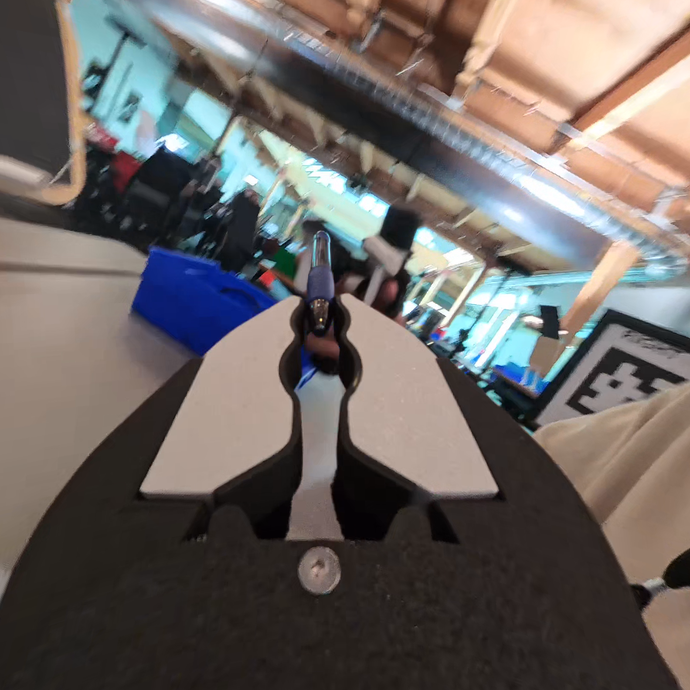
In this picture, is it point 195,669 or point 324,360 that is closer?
point 195,669

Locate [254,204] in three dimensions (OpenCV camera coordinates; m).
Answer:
(-0.650, -1.009, 2.407)

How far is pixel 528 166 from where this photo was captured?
11.654 ft

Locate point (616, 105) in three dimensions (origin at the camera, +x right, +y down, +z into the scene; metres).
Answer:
(2.127, -1.896, 2.796)

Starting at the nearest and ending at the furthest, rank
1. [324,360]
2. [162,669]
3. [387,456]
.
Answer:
[162,669] → [387,456] → [324,360]

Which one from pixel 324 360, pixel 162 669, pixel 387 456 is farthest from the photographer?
pixel 324 360

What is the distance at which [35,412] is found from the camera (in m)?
0.263

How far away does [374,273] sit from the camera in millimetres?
289

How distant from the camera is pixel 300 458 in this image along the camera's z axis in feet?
0.244

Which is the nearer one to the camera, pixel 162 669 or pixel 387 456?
pixel 162 669

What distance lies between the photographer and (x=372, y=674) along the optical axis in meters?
0.043

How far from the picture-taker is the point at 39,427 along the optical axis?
10.01 inches

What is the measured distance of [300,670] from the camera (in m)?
0.042

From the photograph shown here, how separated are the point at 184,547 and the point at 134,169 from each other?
3.331m

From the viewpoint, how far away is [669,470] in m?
0.366

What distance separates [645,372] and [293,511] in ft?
2.404

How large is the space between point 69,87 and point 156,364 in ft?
1.136

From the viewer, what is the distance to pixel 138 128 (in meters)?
3.477

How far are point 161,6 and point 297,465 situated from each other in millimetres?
6231

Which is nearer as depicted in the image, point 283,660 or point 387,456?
point 283,660

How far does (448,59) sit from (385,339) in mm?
4560

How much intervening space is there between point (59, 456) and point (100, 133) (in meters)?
3.494

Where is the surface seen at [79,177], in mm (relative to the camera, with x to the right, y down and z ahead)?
(-332, -210, 407)
